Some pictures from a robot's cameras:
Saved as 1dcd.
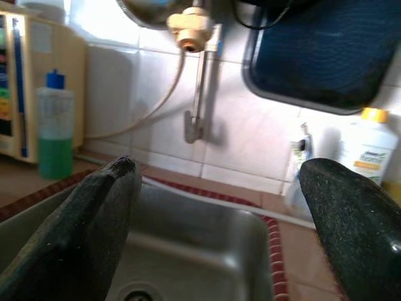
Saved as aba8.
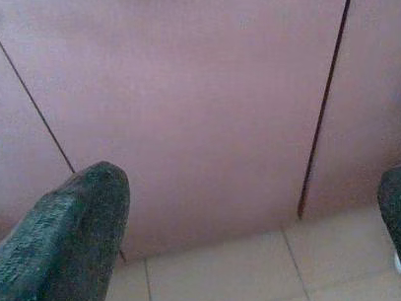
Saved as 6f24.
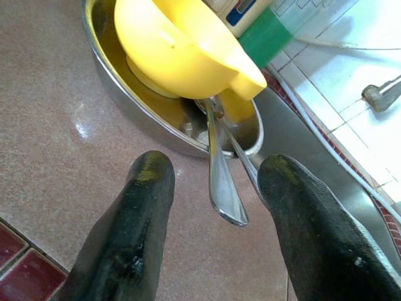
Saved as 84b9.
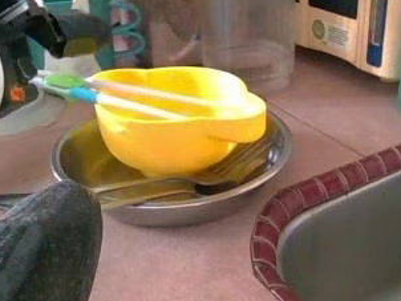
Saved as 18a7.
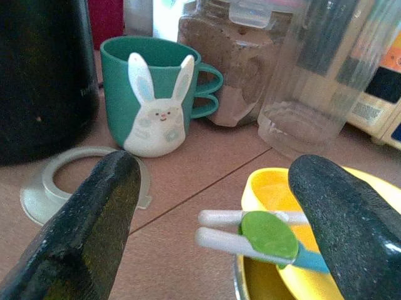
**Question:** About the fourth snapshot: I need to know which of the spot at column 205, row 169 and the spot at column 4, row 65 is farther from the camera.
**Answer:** spot at column 205, row 169

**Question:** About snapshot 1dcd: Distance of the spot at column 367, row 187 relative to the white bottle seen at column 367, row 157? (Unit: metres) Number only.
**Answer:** 0.457

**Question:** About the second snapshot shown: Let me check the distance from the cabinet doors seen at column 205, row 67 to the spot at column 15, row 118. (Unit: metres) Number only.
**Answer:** 0.213

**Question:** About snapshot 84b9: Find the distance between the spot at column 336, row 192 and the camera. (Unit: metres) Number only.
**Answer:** 0.365

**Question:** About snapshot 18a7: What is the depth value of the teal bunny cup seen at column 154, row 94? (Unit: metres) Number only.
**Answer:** 0.191

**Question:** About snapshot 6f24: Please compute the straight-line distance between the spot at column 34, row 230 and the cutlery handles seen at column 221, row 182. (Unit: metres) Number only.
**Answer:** 0.082

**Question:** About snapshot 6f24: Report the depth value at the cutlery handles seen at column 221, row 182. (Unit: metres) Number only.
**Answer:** 0.127

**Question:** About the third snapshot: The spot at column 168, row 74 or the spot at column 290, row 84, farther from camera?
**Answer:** spot at column 290, row 84

